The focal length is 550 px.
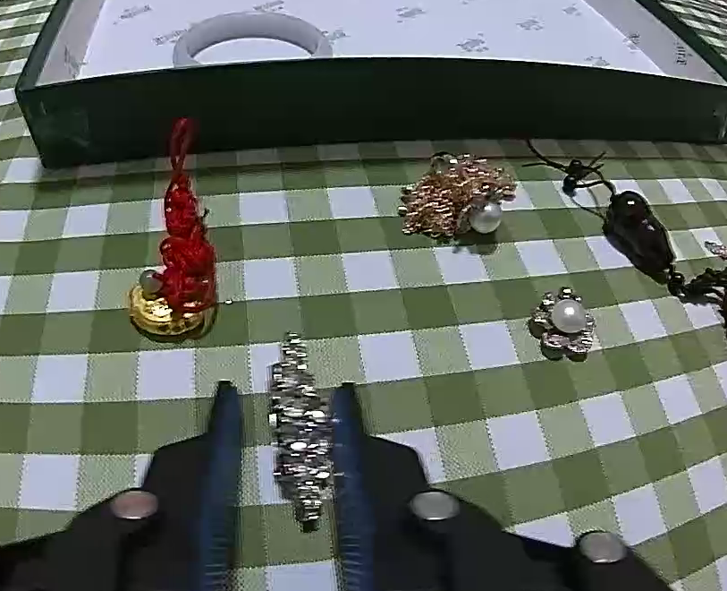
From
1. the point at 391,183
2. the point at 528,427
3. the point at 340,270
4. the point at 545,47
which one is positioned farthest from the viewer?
the point at 545,47

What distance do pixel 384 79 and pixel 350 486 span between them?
0.133 meters

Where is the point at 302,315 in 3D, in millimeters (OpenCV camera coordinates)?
(-16, 5, 147)

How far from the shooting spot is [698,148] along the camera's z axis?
234 mm

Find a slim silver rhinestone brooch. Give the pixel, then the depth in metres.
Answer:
[301, 441], 0.123 metres

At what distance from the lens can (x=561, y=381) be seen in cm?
14.5

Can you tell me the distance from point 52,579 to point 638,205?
19.2cm

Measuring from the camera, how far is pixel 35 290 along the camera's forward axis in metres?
0.139

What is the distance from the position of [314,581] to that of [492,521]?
0.161 feet

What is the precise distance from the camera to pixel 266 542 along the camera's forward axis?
0.110 metres

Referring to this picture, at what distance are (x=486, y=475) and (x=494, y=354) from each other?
35 mm

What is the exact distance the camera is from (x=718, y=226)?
0.198m

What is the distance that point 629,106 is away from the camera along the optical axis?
0.205 m

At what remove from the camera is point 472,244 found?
17.2 cm

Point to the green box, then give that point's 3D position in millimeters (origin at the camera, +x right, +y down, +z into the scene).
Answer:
(377,109), at (6, -64, 184)

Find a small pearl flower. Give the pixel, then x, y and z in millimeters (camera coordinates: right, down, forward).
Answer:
[562, 322], at (57, 8, 150)

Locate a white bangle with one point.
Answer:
[252, 28]

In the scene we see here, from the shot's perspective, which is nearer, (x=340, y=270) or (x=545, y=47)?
(x=340, y=270)

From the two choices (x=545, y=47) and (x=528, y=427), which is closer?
(x=528, y=427)

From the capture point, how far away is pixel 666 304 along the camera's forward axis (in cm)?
16.8

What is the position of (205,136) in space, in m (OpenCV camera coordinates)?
(-0.053, -0.054, 0.176)

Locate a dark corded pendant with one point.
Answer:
(637, 230)

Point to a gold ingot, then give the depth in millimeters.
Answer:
[185,261], 141 millimeters
